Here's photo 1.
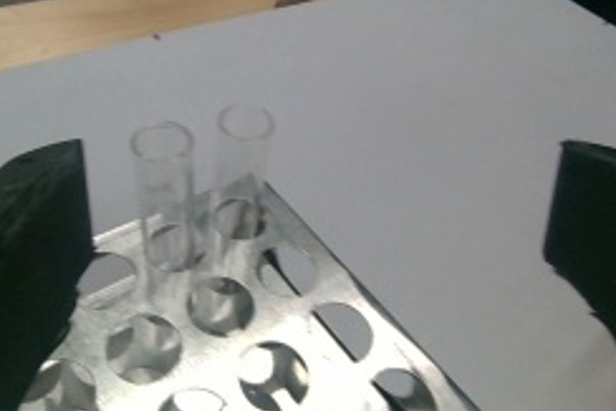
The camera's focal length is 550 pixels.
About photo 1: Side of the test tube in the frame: left.
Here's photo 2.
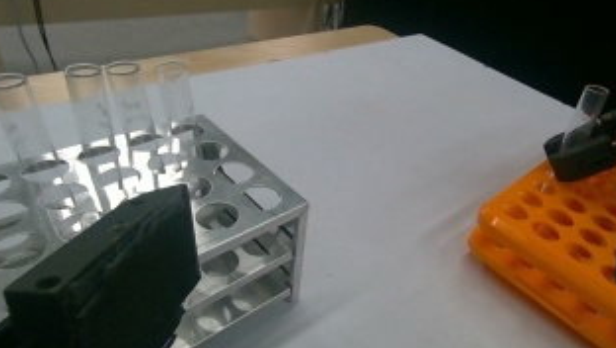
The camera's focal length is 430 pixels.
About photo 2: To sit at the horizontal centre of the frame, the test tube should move right.
